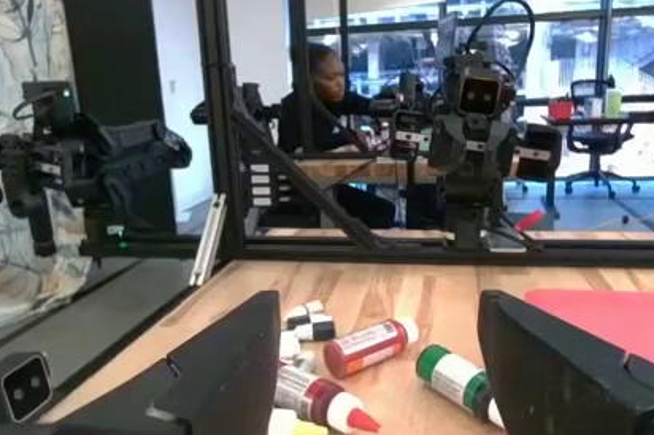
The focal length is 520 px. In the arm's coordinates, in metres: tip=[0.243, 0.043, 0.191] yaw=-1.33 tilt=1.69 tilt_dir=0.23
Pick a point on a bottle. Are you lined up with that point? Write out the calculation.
Bottle: at (356, 351)
Going straight down, the gripper lands: below the picture
Error right in the picture: about -0.010 m
Error up in the picture: about 0.328 m
Picture right, in the arm's axes = (cos(yaw), sin(yaw)) = (cos(-1.33), sin(-1.33)) = (0.238, -0.971)
Picture up, in the arm's axes = (-sin(yaw), cos(yaw)) = (0.971, 0.238)
Move = error right * picture right + error up * picture up = -0.010 * (0.238, -0.971) + 0.328 * (0.971, 0.238) = (0.316, 0.088) m
New position = tip + move = (0.243, 0.043) + (0.316, 0.088) = (0.559, 0.131) m
Length of the move = sqrt(0.316^2 + 0.088^2) = 0.328 m
Lined up (within 0.02 m)? 0.328 >= 0.02, so no
